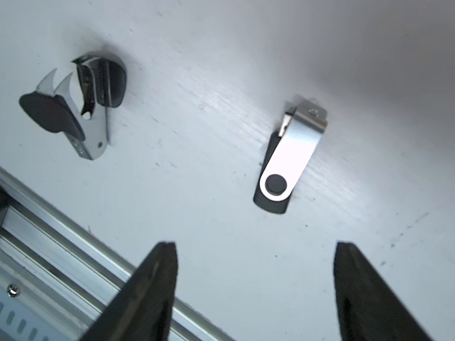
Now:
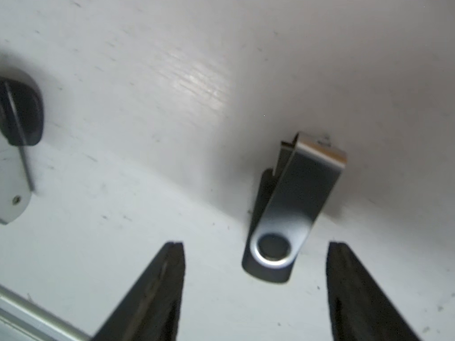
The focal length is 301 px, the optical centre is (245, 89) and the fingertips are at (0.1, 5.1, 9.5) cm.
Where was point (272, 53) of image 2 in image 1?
[282, 53]
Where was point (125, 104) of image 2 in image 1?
[182, 82]
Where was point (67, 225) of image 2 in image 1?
[129, 169]
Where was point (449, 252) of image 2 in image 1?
[397, 200]
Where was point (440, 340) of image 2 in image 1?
[393, 272]
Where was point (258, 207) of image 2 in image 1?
[266, 158]
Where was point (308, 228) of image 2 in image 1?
[299, 173]
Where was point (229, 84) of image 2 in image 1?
[253, 73]
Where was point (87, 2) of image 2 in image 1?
[167, 13]
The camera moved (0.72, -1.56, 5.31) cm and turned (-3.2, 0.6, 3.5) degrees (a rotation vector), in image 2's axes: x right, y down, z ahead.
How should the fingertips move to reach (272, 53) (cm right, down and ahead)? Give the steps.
Same point in image 1: (282, 53)
Lens distortion: small
With the camera's turn undone = (282, 53) rotated by (3.2, -0.6, -3.5) degrees = (276, 34)
Parallax in y = 34 - 53 = -19 px
Pixels from centre = 34 - 89 = -55 px
Depth = (focal length × move down - pixels from centre × move ahead) / parallax = (301 × (-1.56) - (-55) × 5.31) / (-19) = (-469.56 - (-292.05)) / (-19) = -177.51 / (-19) = 9.3 cm
Right of the camera = (x - centre x) × depth / focal length = (272 - 245) × 9.3 / 301 = 0.8 cm
Down from the camera = (y - centre y) × depth / focal length = (53 - 89) × 9.3 / 301 = -1.1 cm
From the fingertips = (right, down, depth) - fingertips = (0.8, -1.1, 9.3) - (0.1, 5.1, 9.5) = (0.7, -6.2, -0.2) cm
Between the fingers? no
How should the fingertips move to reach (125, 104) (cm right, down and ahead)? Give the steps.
Same point in image 1: (182, 82)
Lens distortion: small
With the camera's turn undone = (182, 82) rotated by (3.2, -0.6, -3.5) degrees = (178, 69)
Parallax in x = 178 - 125 = 53 px
Pixels from centre = 178 - 245 = -67 px
Depth = (focal length × move right - pixels from centre × move ahead) / parallax = (301 × 0.72 - (-67) × 5.31) / 53 = (216.72 - (-355.77)) / 53 = 572.49 / 53 = 10.8 cm
Right of the camera = (x - centre x) × depth / focal length = (125 - 245) × 10.8 / 301 = -4.3 cm
Down from the camera = (y - centre y) × depth / focal length = (104 - 89) × 10.8 / 301 = 0.5 cm
From the fingertips = (right, down, depth) - fingertips = (-4.3, 0.5, 10.8) - (0.1, 5.1, 9.5) = (-4.4, -4.6, 1.3) cm
Between the fingers? no
